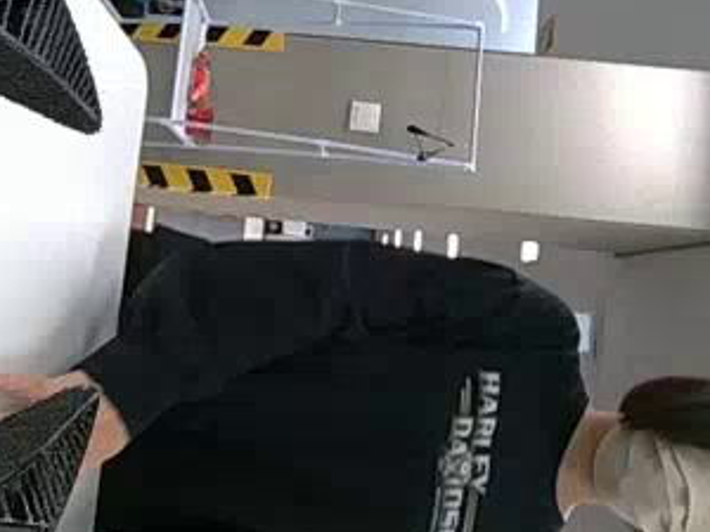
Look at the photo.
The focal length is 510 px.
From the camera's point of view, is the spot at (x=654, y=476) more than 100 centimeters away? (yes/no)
no
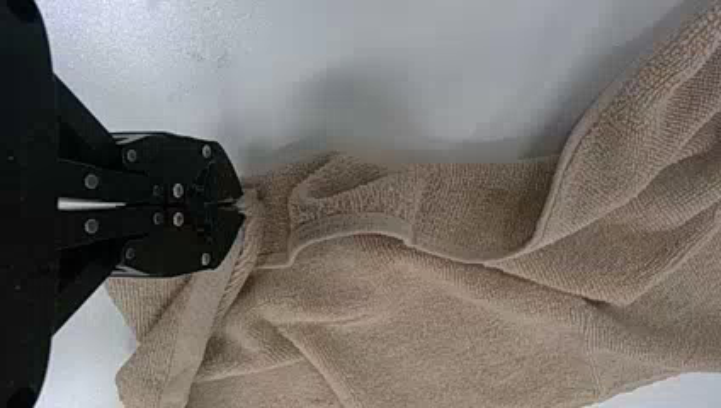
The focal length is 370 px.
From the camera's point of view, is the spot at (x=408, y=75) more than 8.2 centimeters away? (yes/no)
yes
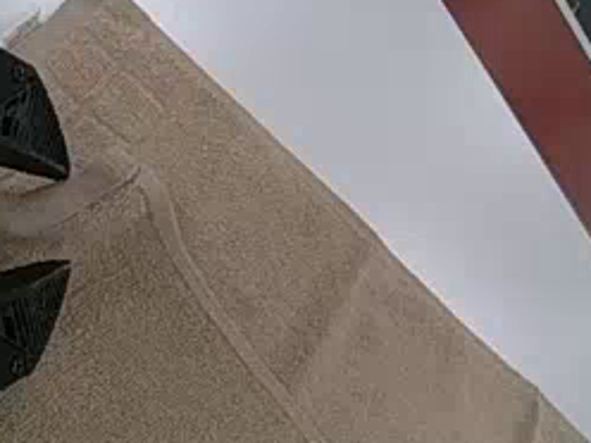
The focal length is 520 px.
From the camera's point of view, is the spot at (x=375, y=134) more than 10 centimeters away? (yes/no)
yes
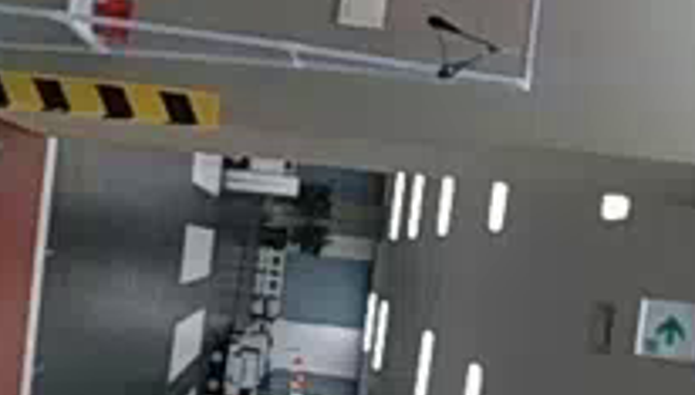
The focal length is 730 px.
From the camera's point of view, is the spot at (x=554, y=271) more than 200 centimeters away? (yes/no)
yes
